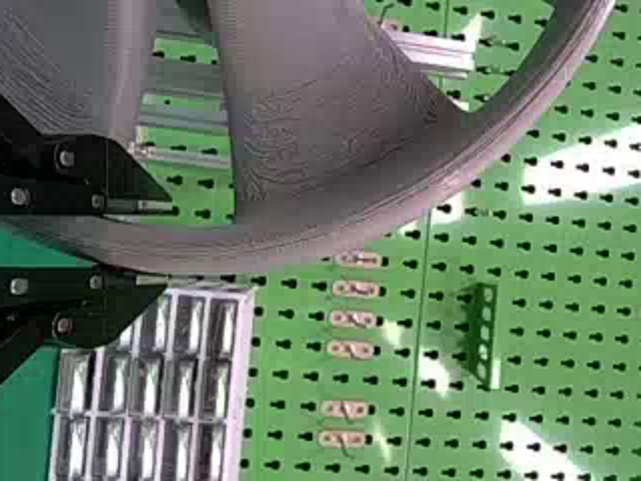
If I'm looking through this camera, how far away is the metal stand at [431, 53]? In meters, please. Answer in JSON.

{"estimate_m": 0.299}

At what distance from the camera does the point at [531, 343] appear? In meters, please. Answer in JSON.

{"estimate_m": 0.733}

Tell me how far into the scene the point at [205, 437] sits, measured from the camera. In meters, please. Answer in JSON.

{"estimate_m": 0.556}

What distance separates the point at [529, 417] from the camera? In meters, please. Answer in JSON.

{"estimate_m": 0.733}

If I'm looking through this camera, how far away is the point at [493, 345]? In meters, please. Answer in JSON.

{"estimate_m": 0.668}

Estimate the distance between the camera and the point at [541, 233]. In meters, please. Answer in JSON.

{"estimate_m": 0.738}

